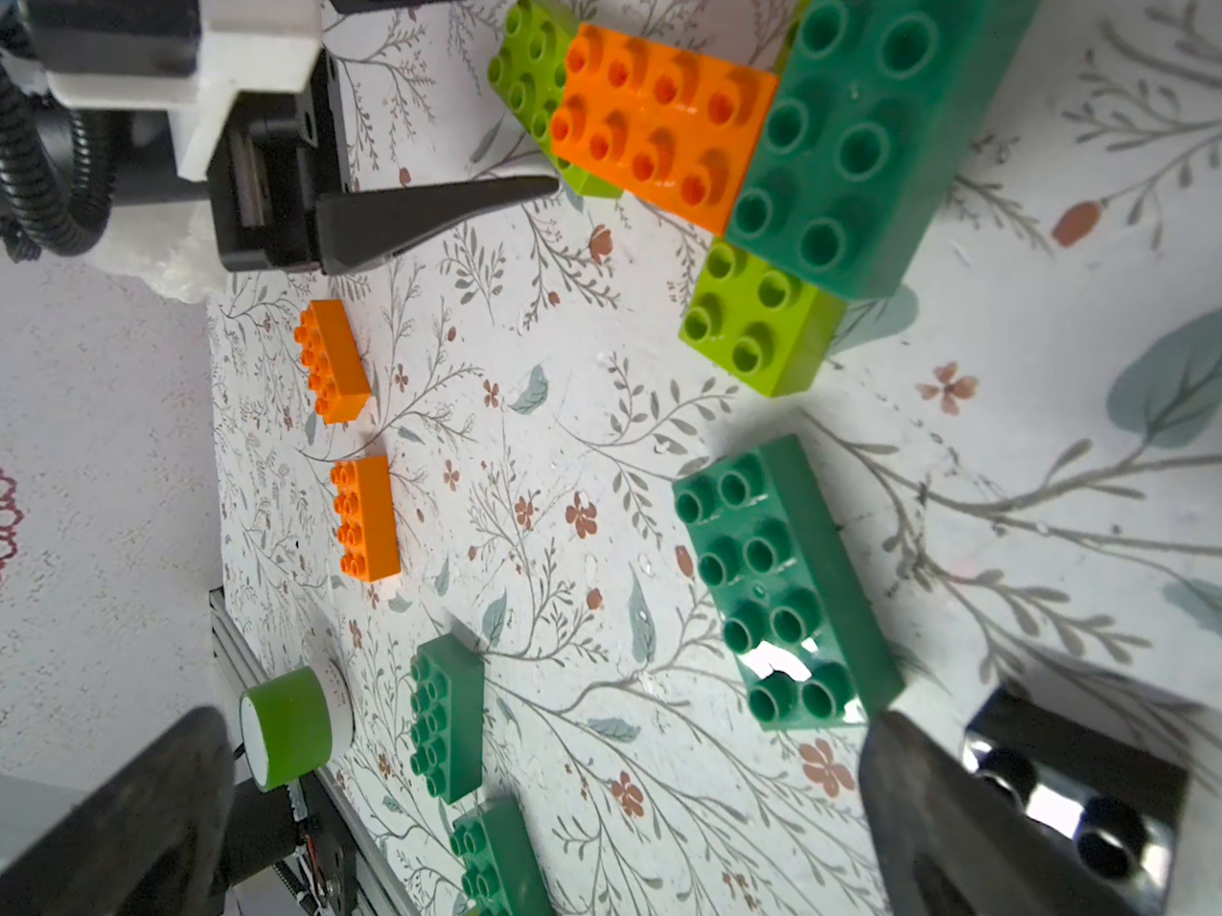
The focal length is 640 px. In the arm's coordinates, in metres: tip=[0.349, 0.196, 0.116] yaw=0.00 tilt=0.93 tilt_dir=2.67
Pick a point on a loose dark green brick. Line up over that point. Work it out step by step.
Loose dark green brick: pixel (781, 580)
Where the gripper would land: (849, 588)
Gap right in the picture ≈ -0.013 m
Gap up in the picture ≈ 0.000 m
Picture right, in the arm's axes = (cos(yaw), sin(yaw)) = (cos(0.00), sin(0.00)) = (1.000, 0.000)
Picture up, in the arm's axes = (-sin(yaw), cos(yaw)) = (0.000, 1.000)
Move = gap right × picture right + gap up × picture up = -0.013 × (1.000, 0.000) + 0.000 × (0.000, 1.000) = (-0.013, 0.000) m
Target = tip + move = (0.349, 0.196) + (-0.013, 0.000) = (0.336, 0.196) m
Length of the move = √((-0.013)² + 0.000²) = 0.013 m
Lined up before moving (within 0.02 m)? 0.013 < 0.02, so yes
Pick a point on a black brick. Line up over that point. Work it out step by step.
Black brick: pixel (1069, 797)
Where the gripper would land: (849, 588)
Gap right in the picture ≈ 0.045 m
Gap up in the picture ≈ -0.023 m
Picture right, in the arm's axes = (cos(yaw), sin(yaw)) = (cos(0.00), sin(0.00)) = (1.000, 0.000)
Picture up, in the arm's axes = (-sin(yaw), cos(yaw)) = (0.000, 1.000)
Move = gap right × picture right + gap up × picture up = 0.045 × (1.000, 0.000) + (-0.023) × (0.000, 1.000) = (0.045, -0.023) m
Target = tip + move = (0.349, 0.196) + (0.045, -0.023) = (0.394, 0.173) m
Length of the move = √(0.045² + (-0.023)²) = 0.051 m
Lined up before moving (within 0.02 m)? 0.051 ≥ 0.02, so no
